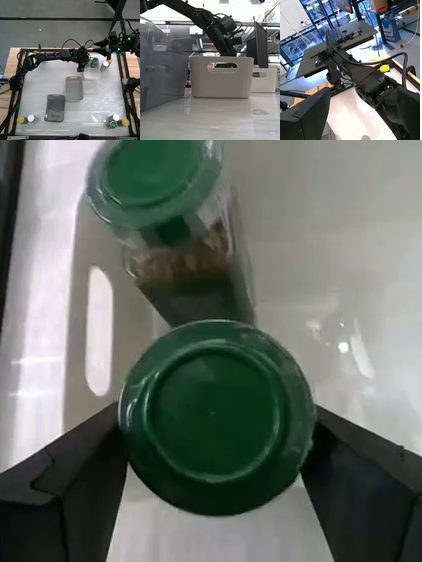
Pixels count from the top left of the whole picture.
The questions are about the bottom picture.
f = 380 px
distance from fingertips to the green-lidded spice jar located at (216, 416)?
My estimate: 3.0 cm.
